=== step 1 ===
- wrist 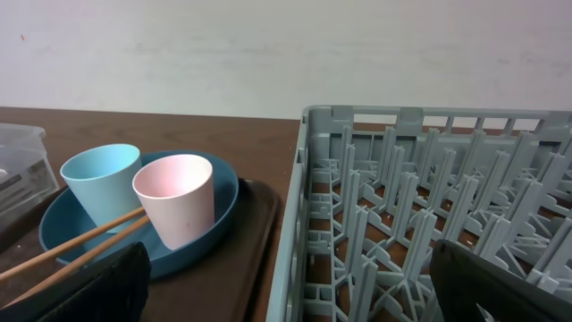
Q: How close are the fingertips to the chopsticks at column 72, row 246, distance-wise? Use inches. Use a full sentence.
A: The distance separating the chopsticks at column 72, row 246 from the fingertips is 9.6 in.
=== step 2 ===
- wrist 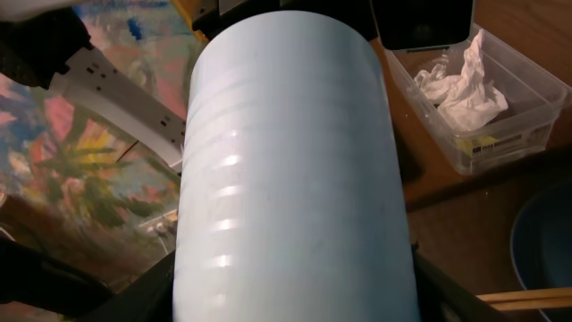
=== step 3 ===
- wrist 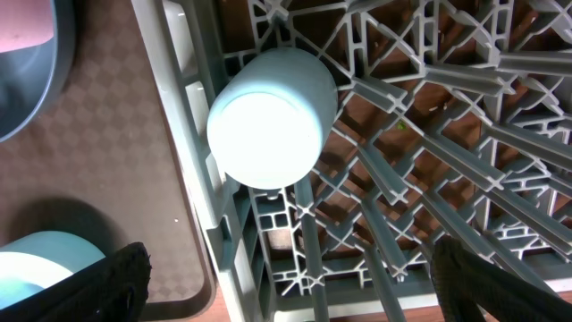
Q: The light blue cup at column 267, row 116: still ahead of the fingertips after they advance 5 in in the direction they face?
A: no
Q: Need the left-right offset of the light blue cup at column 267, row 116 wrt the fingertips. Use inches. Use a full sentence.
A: The off-center distance of the light blue cup at column 267, row 116 from the gripper centerline is 0.3 in to the left.
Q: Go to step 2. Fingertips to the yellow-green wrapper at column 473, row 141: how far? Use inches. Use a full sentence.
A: From the end effector fingertips to the yellow-green wrapper at column 473, row 141 it is 13.8 in.
